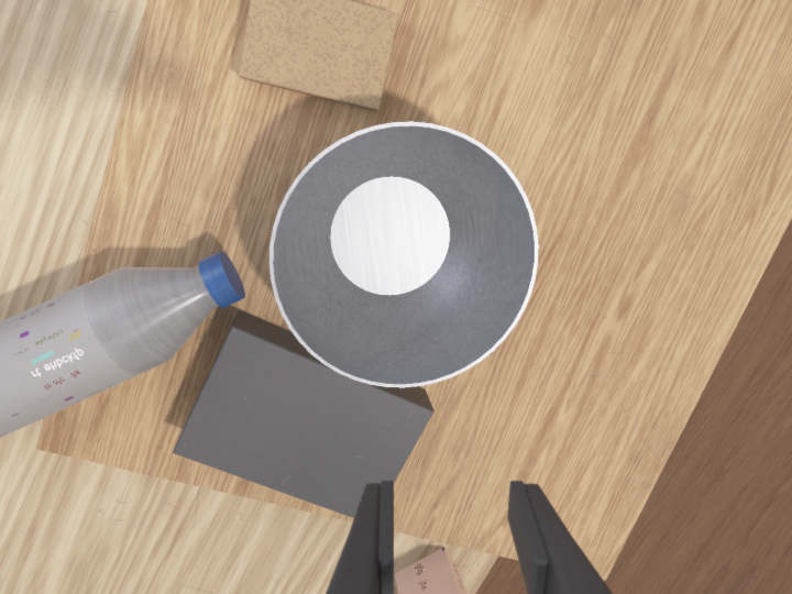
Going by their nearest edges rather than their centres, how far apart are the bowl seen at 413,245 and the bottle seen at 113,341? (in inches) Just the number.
1.1
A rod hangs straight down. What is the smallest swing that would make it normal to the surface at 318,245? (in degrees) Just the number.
47
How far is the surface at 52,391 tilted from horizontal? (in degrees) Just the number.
24
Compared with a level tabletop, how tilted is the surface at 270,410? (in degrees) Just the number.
0
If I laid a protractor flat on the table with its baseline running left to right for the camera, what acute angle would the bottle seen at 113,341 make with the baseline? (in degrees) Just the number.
23
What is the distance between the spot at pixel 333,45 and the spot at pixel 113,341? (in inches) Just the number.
7.8
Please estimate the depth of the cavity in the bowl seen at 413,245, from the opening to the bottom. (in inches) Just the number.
2.8
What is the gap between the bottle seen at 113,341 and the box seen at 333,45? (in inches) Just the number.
3.8
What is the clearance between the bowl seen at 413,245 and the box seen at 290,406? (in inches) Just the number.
0.8
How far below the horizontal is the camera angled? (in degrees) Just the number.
72
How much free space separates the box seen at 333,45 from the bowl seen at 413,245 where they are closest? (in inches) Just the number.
0.7
